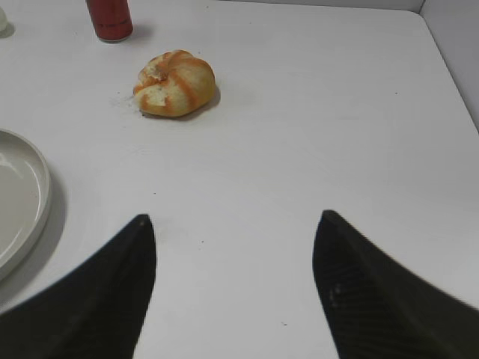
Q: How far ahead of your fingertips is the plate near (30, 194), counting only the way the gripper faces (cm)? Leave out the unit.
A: 23.8
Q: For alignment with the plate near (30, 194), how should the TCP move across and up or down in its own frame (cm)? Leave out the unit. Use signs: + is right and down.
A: [-20.8, 11.0]
